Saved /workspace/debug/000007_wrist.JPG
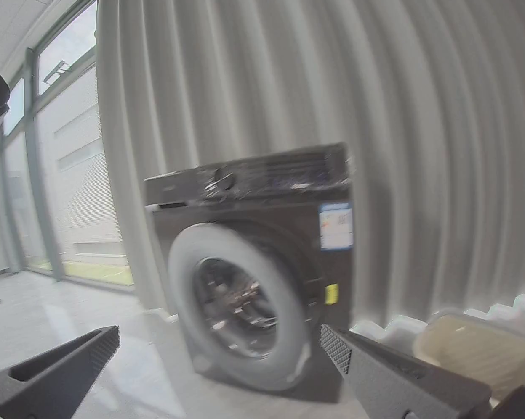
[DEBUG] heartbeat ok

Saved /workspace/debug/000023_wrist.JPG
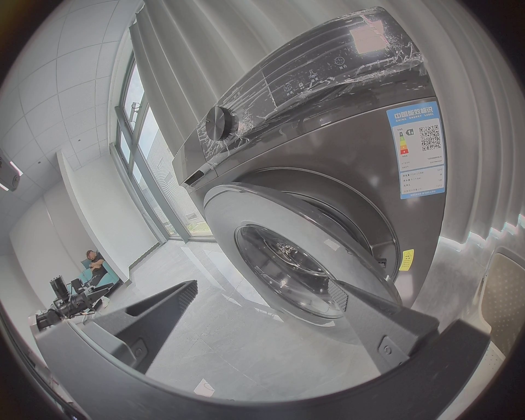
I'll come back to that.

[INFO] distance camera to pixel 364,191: 16.3 centimetres
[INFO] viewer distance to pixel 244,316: 70.7 centimetres
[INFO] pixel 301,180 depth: 20.9 centimetres
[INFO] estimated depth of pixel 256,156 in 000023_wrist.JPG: 22.1 centimetres
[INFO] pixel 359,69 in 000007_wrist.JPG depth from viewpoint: 79.7 centimetres
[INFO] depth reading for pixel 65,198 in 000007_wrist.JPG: 161.5 centimetres
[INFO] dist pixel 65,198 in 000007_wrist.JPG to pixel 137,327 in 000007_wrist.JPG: 156.5 centimetres
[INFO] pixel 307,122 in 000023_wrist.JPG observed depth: 15.3 centimetres
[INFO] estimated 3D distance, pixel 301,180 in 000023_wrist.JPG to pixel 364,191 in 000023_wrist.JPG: 9.1 centimetres
